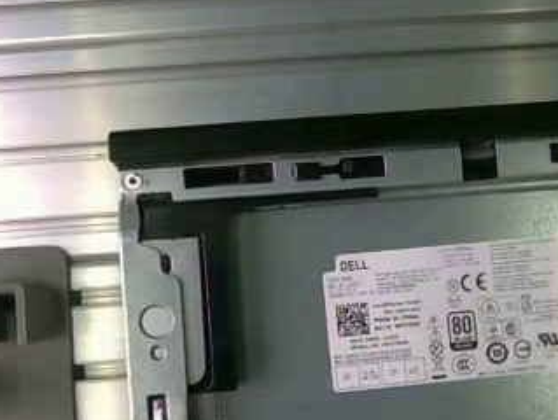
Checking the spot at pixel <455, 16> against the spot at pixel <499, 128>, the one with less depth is the spot at pixel <499, 128>.
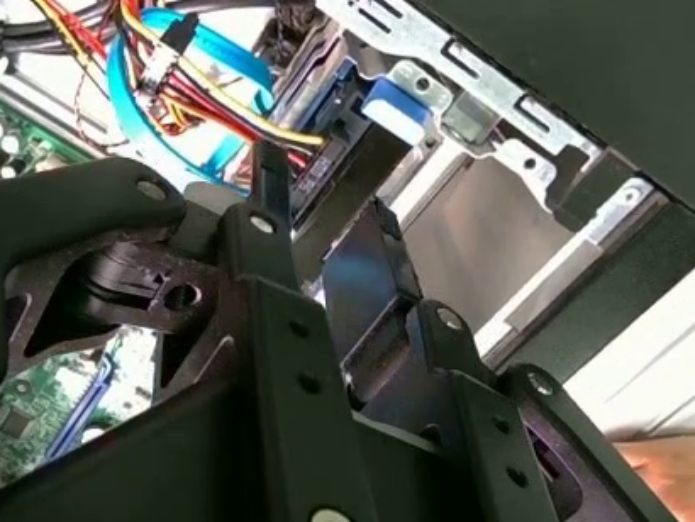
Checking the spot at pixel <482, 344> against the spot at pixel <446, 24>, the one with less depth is the spot at pixel <446, 24>.
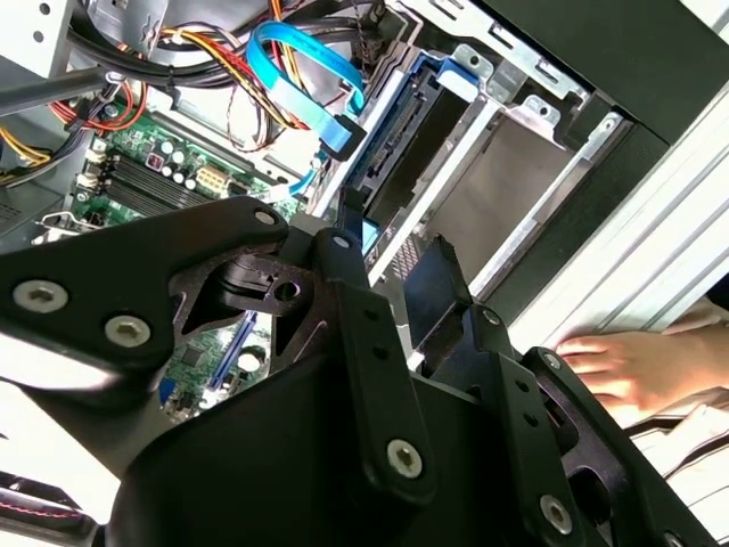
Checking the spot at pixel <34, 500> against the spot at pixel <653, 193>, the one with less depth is the spot at pixel <34, 500>.
